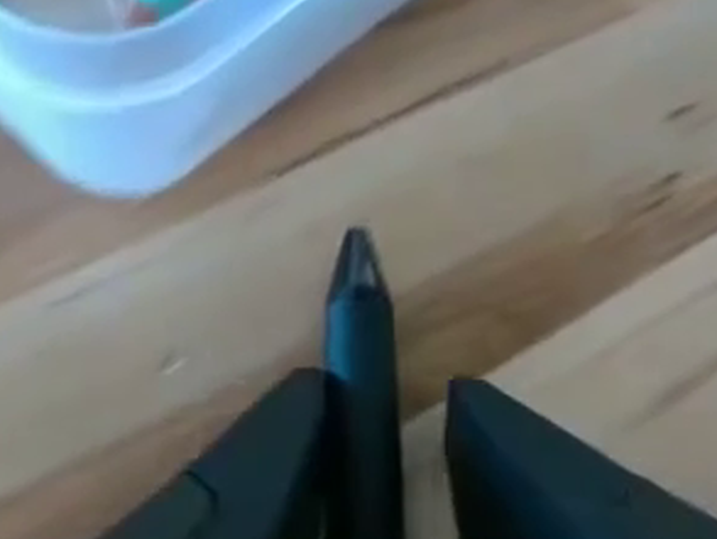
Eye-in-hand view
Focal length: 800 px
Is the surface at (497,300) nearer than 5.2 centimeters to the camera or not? nope
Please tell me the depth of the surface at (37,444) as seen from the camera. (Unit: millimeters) roughly 69 millimeters
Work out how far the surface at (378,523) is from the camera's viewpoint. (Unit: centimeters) roughly 6.7 centimeters
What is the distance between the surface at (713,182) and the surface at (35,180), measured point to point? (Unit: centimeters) roughly 7.2 centimeters
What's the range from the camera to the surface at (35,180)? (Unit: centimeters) roughly 8.0 centimeters
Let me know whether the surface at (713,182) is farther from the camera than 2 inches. yep
